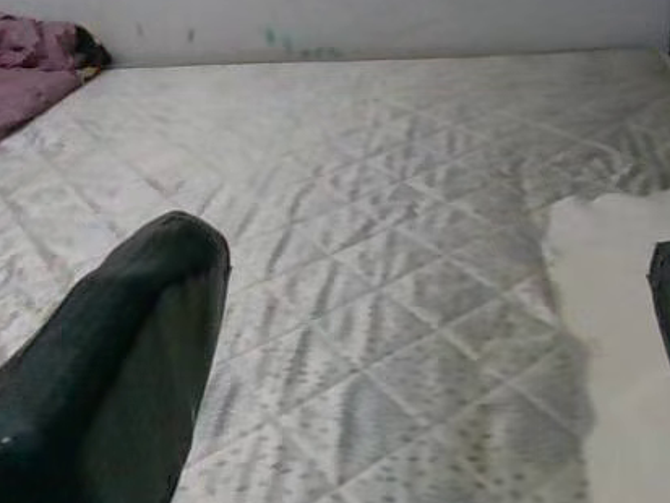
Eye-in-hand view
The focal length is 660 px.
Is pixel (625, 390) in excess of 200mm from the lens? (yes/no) yes
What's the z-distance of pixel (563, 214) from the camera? It's 729mm away.
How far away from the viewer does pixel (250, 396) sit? Somewhere near 655mm.
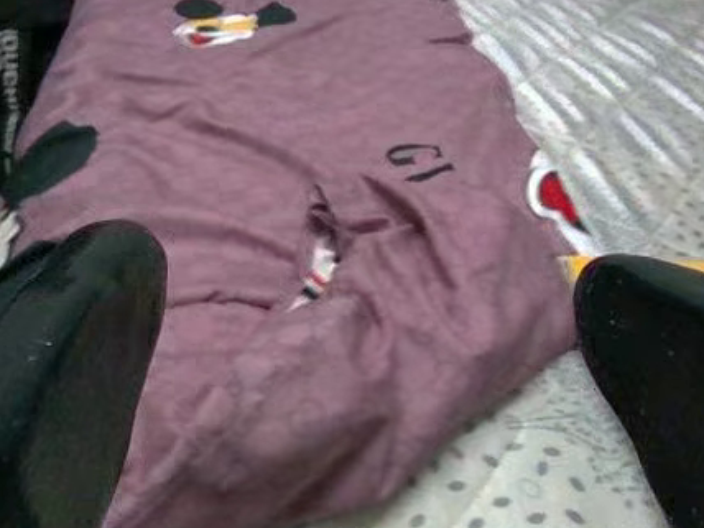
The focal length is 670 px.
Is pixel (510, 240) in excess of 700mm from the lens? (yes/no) no
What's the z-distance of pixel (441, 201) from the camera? It's 385mm away.
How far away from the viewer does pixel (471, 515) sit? Somewhere near 309mm.
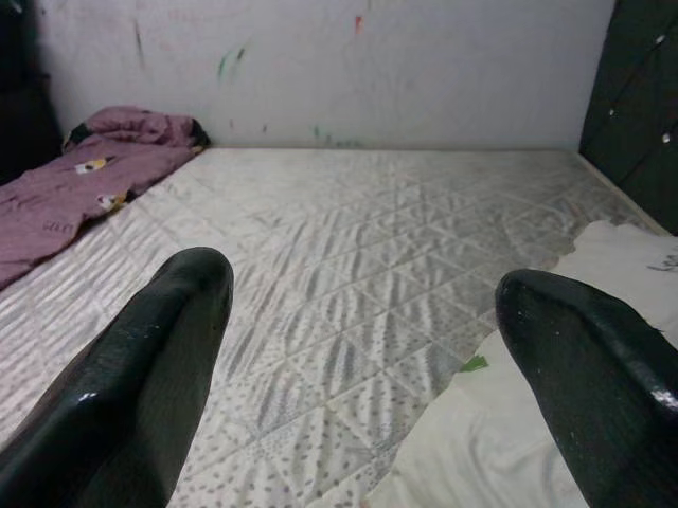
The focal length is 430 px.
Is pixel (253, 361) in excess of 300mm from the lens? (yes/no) yes
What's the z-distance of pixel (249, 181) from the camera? It's 1247mm away.
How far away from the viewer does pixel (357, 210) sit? Somewhere near 1058mm.
